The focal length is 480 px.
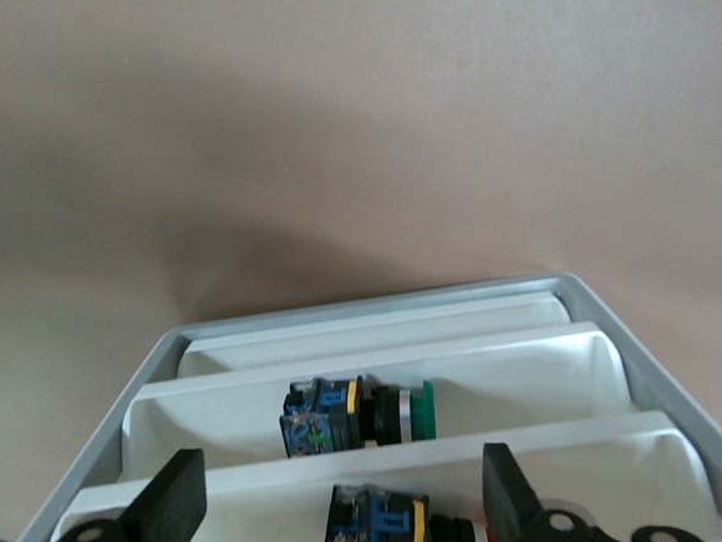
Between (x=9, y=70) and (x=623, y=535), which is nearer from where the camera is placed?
(x=623, y=535)

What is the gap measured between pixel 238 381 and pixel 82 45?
207mm

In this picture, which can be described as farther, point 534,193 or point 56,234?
point 56,234

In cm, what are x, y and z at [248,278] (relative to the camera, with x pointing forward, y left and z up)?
(33.5, 7.7, -0.5)

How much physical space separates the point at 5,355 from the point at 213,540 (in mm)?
261

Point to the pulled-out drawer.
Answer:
(386, 345)

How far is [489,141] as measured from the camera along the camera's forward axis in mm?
288

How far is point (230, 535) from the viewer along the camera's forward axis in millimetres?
214

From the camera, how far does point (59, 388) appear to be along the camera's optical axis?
382 millimetres

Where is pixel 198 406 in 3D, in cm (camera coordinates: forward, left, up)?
(26.6, 8.9, -7.5)

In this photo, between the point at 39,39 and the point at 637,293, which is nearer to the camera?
the point at 39,39

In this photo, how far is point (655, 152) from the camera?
0.286 meters

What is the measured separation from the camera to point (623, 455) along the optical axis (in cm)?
18.5

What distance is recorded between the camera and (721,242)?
31.0 centimetres

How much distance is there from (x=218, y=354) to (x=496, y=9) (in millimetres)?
268

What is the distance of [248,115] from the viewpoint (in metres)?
0.288

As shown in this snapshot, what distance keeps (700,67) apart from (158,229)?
0.341 m

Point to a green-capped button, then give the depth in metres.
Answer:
[355, 416], 0.238 metres

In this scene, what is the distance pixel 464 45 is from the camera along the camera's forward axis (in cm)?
26.6
